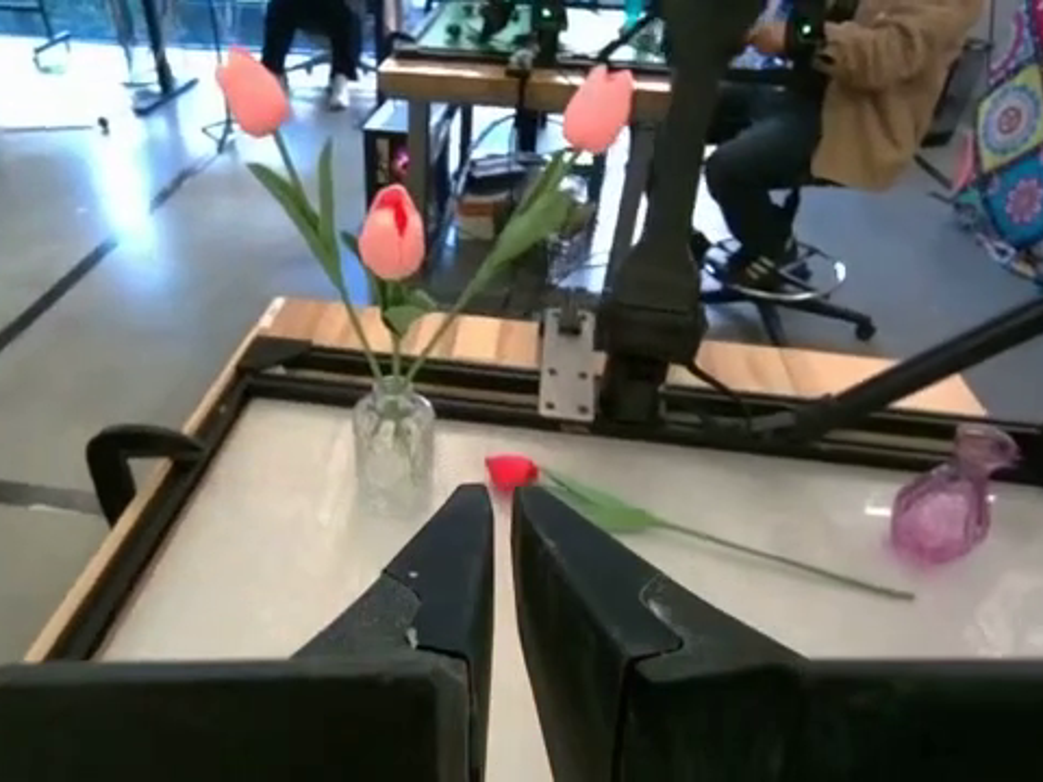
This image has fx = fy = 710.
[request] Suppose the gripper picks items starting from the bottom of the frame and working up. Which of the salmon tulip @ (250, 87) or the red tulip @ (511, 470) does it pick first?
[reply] The red tulip
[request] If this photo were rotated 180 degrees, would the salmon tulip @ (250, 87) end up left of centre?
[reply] No
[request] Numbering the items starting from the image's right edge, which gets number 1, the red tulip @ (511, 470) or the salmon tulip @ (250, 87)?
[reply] The red tulip
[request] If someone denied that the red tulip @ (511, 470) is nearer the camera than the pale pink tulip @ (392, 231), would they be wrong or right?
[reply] Right
